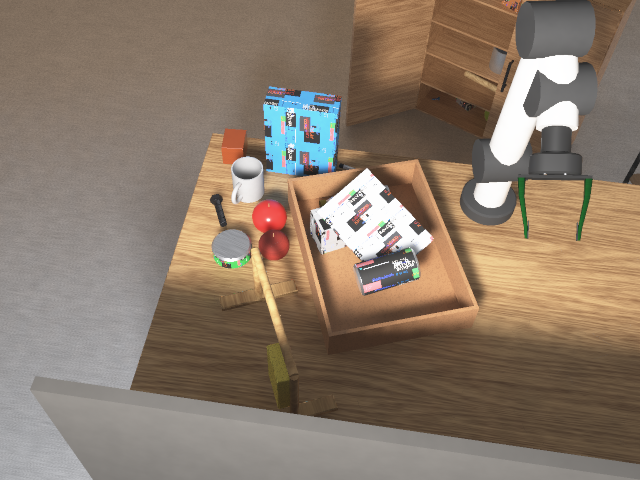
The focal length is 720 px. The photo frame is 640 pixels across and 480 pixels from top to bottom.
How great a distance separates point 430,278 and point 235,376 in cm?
45.8

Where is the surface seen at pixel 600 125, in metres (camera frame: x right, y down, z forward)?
(1.176, -0.480, 3.022)

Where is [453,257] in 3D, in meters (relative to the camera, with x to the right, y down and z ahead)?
(0.274, 0.036, 1.477)

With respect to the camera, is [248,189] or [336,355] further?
[248,189]

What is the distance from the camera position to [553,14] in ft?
3.865

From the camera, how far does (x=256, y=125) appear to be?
296.9cm

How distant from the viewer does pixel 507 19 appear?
2700mm

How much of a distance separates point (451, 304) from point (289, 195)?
16.79 inches

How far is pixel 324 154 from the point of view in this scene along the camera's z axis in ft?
5.309

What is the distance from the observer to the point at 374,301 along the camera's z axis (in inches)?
58.60

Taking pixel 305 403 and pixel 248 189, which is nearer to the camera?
pixel 305 403

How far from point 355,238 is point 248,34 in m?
2.100

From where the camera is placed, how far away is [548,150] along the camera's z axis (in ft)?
4.176

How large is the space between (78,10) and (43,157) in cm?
93.6

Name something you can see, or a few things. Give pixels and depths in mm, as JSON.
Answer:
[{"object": "book", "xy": [373, 220], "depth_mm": 1486}, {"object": "bolt", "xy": [219, 209], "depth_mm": 1600}]

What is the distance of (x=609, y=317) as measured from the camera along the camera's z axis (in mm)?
1484

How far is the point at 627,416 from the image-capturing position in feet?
4.451

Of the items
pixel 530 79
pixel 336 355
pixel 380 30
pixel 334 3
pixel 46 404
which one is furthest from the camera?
pixel 334 3
